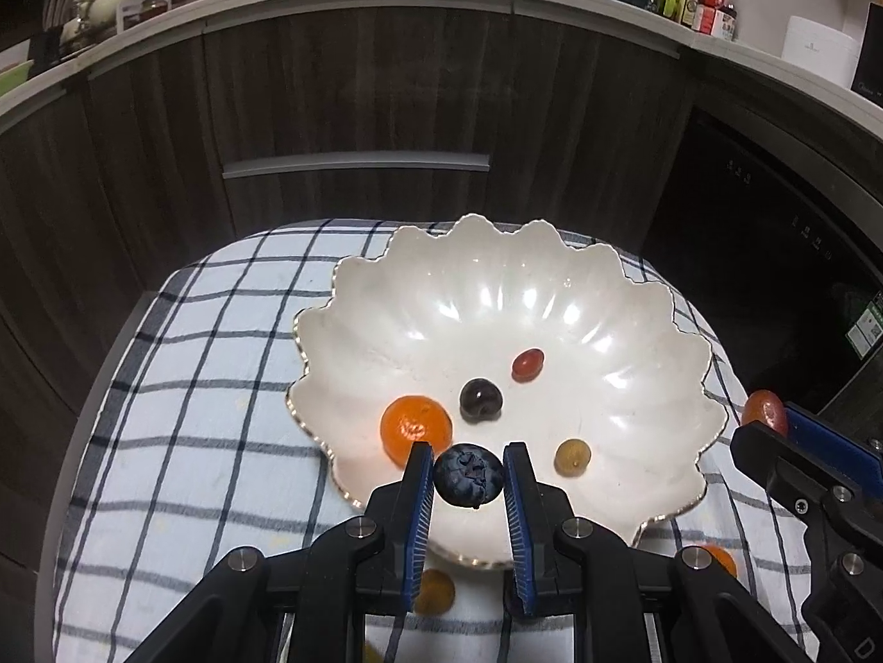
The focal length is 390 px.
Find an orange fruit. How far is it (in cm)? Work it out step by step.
Position in the image: (415, 428)
Edges: (381, 442), (447, 413)
Apparent span = sqrt((447 - 381)^2 + (442 - 413)^2) = 72 px
Physical span ≈ 4.2 cm
Distance from the camera = focal length * physical span / apparent span = 390 * 4.2 / 72 = 22.8 cm
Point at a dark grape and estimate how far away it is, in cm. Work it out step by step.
Position in the image: (481, 399)
Edges: (460, 401), (502, 401)
Apparent span = 502 - 460 = 42 px
Physical span ≈ 2.8 cm
Distance from the camera = focal length * physical span / apparent span = 390 * 2.8 / 42 = 26.0 cm
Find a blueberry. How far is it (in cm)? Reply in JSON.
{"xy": [468, 474], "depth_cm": 11.0}
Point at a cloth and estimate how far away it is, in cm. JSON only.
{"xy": [204, 405], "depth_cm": 24.9}
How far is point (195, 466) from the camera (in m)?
0.218
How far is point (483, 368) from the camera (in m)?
0.302
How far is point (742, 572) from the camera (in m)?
0.191
